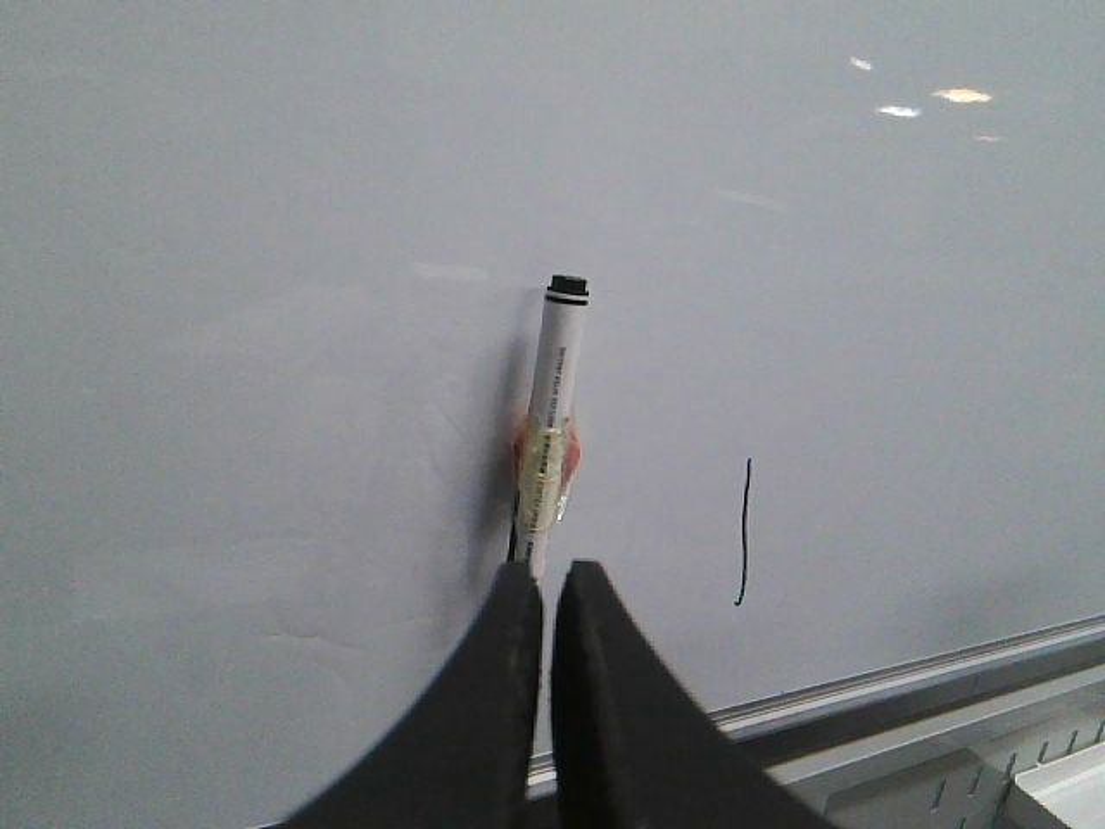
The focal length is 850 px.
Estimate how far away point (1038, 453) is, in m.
0.498
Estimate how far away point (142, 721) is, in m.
0.280
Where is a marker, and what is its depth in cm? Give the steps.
Pixel: (539, 505)
Edges: (527, 423), (570, 429)
Size in the image = sqrt((570 - 527)^2 + (429 - 423)^2) = 43 px
Real size: about 1.6 cm
Distance = focal length * real size / size in the image = 850 * 1.6 / 43 = 31.6 cm
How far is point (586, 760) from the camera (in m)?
0.079
